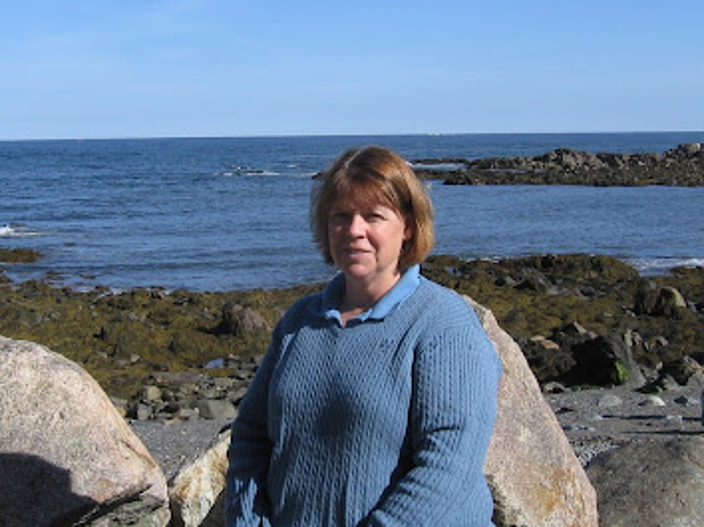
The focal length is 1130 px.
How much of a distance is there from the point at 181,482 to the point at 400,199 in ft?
7.96

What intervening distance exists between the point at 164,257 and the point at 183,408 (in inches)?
864

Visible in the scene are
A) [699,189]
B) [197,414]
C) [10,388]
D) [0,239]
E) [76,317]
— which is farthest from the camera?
[699,189]

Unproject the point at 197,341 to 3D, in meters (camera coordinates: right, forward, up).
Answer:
(-3.02, 22.21, -1.52)

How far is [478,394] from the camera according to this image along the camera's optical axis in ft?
11.3

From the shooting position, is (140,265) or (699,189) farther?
(699,189)

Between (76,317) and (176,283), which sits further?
(176,283)

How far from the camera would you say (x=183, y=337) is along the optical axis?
22250mm

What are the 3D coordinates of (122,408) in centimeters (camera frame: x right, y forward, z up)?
(-352, 1740, -222)

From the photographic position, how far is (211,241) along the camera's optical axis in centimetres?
4305

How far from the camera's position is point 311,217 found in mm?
3791

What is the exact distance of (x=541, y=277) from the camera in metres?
29.8

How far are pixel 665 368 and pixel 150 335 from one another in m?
9.88

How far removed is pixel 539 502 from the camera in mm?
5410

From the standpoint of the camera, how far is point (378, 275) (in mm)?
3632

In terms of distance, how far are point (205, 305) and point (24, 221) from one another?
30.1m

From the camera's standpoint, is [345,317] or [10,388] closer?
[345,317]

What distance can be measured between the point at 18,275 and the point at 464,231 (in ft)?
59.2

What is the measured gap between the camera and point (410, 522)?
334 centimetres

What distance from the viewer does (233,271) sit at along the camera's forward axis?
114ft

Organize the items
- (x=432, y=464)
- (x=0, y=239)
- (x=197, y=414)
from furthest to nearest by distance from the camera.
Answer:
1. (x=0, y=239)
2. (x=197, y=414)
3. (x=432, y=464)

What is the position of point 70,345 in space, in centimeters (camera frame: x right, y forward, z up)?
(-548, 2205, -158)

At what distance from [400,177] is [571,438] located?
11250 mm
